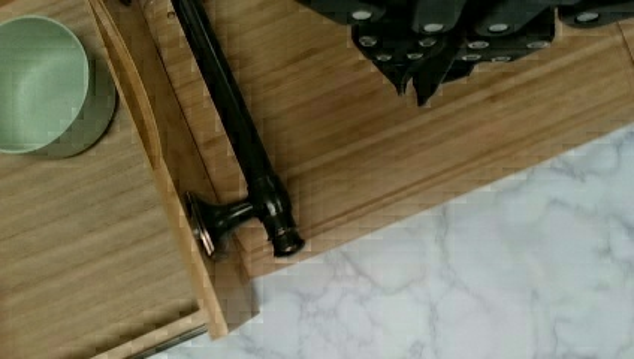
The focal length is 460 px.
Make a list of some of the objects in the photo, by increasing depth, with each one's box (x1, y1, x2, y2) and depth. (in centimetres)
1. wooden drawer: [0, 0, 634, 359], 41.0 cm
2. wooden cabinet: [145, 0, 634, 277], 41.0 cm
3. green bowl: [0, 16, 117, 157], 41.4 cm

